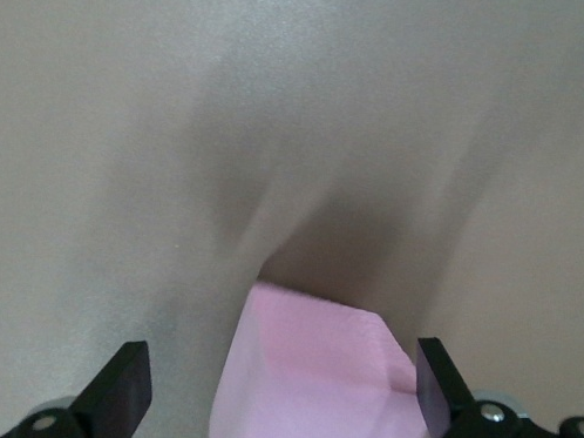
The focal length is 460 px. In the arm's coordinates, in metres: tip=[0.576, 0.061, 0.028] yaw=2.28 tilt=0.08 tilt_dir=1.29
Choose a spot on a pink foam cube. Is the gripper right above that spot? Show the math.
Pink foam cube: pixel (312, 383)
Going straight down, the gripper lands at: (284, 345)
Offset right in the picture ≈ 0.009 m
Offset up in the picture ≈ 0.007 m, ignoring height (the point only appears below the landing spot because of the viewpoint)
Picture right, in the arm's axes = (cos(yaw), sin(yaw)) = (cos(2.28), sin(2.28)) = (-0.651, 0.759)
Picture up, in the arm's axes = (-sin(yaw), cos(yaw)) = (-0.759, -0.651)
Move = offset right · picture right + offset up · picture up = 0.009 · (-0.651, 0.759) + 0.007 · (-0.759, -0.651) = (-0.011, 0.002) m
New position = tip + move = (0.576, 0.061) + (-0.011, 0.002) = (0.565, 0.063) m
Distance to move = √((-0.011)² + 0.002²) = 0.011 m
Lined up (within 0.02 m)? 0.011 < 0.02, so yes
